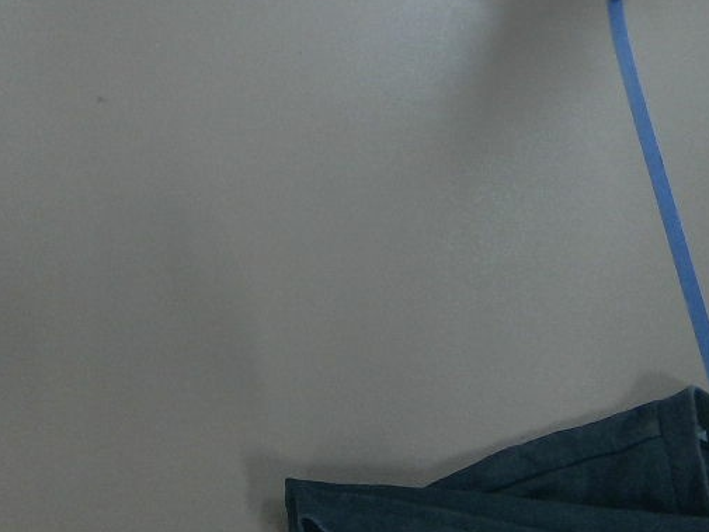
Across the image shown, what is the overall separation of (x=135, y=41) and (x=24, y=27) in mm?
52

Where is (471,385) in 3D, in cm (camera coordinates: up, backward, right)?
(-5.3, -29.3, 5.2)

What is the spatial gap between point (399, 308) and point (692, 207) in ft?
0.554

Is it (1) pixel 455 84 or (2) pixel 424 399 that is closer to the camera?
(2) pixel 424 399

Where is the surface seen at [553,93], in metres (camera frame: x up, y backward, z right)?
(0.092, -0.346, 0.107)

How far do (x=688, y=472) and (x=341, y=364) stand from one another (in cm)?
15.6

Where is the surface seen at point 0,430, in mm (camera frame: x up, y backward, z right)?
(-64, -258, -138)

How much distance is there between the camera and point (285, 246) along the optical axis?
0.977 feet

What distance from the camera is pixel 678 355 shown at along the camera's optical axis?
313mm

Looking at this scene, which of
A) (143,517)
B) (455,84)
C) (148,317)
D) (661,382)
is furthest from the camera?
(455,84)

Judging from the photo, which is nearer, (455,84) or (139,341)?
(139,341)

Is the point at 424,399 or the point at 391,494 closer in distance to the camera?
the point at 391,494

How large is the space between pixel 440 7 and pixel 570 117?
0.092 metres

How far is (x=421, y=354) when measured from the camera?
29.4cm

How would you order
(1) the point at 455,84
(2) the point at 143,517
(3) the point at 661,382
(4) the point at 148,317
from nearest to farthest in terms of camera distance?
(2) the point at 143,517 < (4) the point at 148,317 < (3) the point at 661,382 < (1) the point at 455,84

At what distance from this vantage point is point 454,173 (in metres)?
0.322

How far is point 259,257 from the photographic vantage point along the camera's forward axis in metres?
0.294

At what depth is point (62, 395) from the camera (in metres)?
0.265

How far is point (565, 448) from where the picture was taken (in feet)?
0.936

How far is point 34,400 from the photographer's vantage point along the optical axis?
0.263 m

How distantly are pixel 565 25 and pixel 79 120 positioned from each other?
261 mm

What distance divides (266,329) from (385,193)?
0.087 meters

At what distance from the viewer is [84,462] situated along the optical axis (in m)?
0.259
